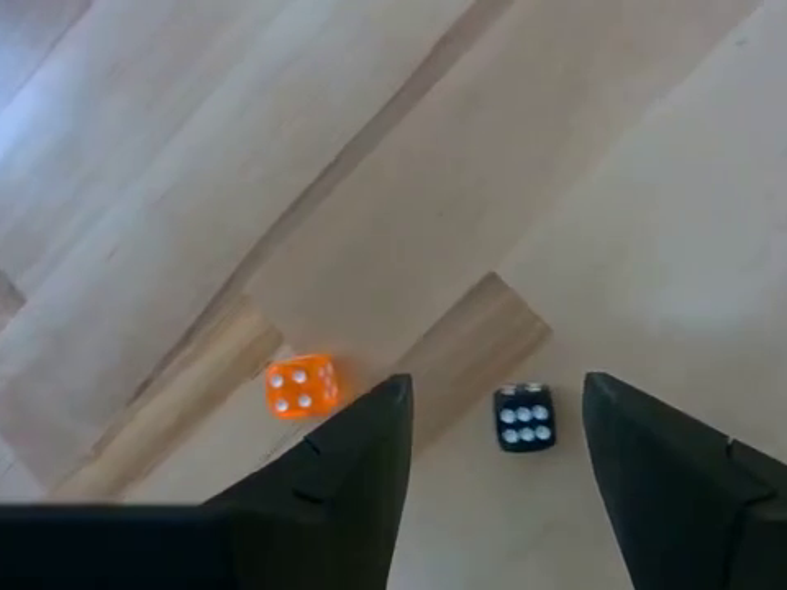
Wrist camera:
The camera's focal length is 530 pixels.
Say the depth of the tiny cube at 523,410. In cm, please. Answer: Estimated at 12.1cm.
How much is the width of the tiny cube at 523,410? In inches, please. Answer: That'd be about 0.5in.
